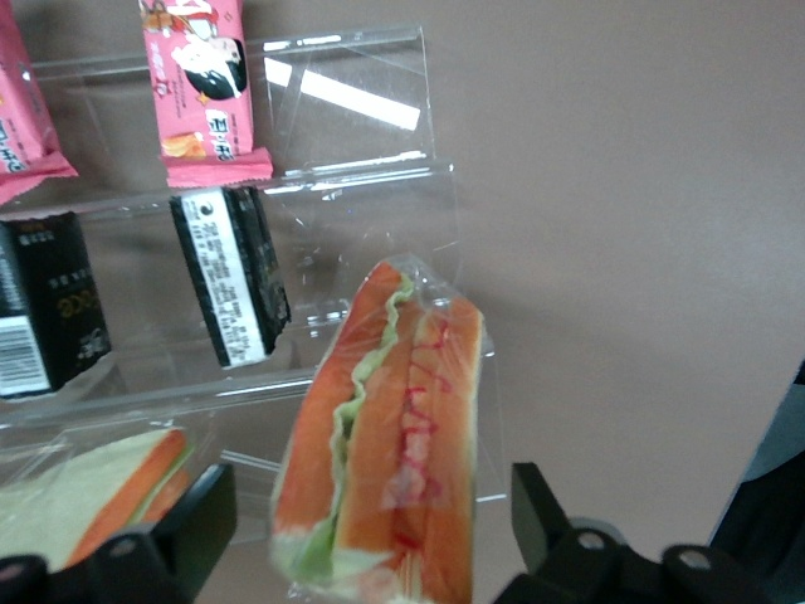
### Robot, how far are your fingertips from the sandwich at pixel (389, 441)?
3.5 cm

